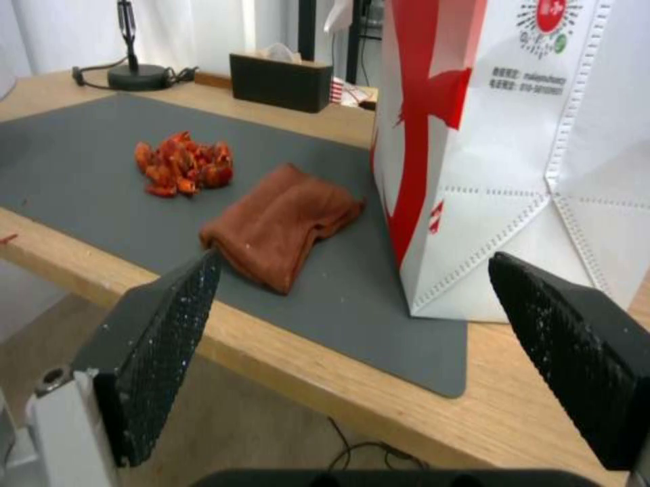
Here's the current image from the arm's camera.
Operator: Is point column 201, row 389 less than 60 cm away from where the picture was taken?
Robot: No.
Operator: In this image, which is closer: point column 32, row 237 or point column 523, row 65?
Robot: Point column 523, row 65, by the look of it.
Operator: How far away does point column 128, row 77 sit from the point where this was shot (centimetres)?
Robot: It's about 79.2 cm away.
